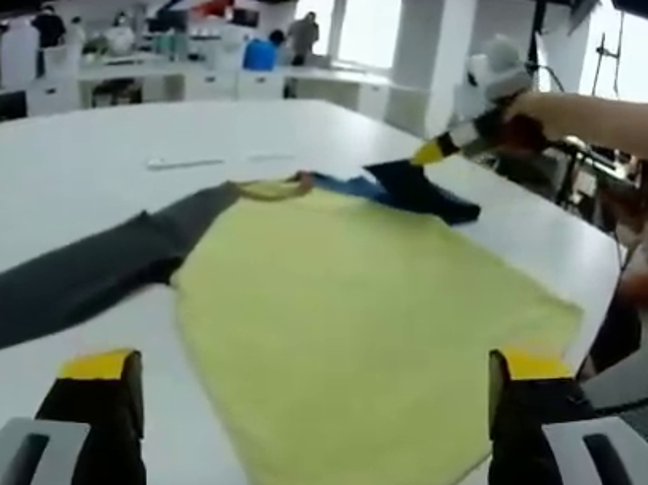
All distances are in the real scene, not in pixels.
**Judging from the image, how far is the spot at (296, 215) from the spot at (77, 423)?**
36.2 centimetres

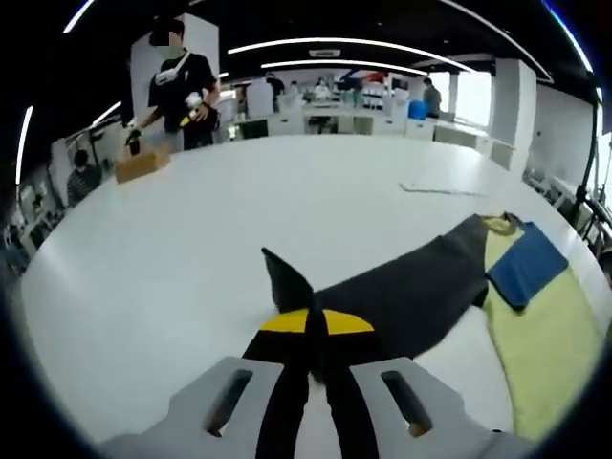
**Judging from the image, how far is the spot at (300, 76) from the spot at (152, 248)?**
644.9 centimetres

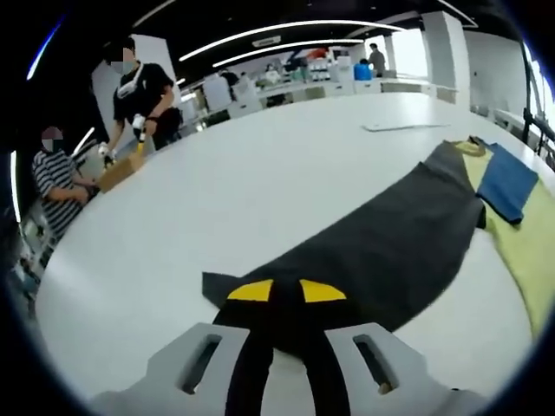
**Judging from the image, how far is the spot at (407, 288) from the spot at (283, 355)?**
9.7 centimetres

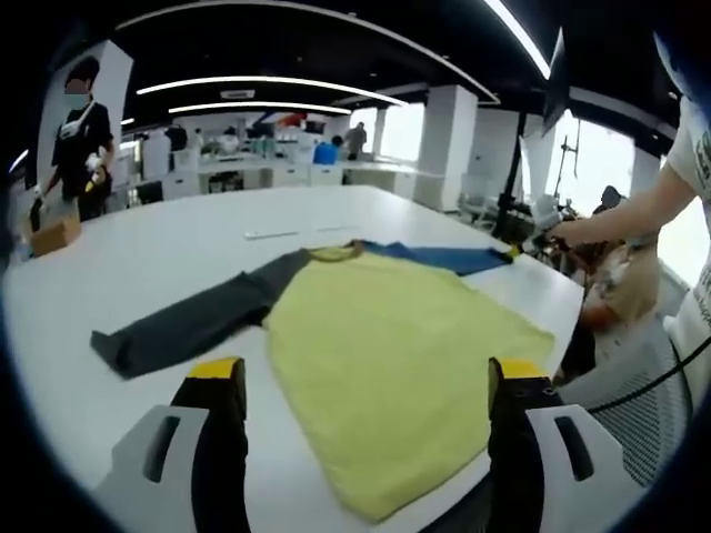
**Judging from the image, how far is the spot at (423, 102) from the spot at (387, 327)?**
588.4 centimetres

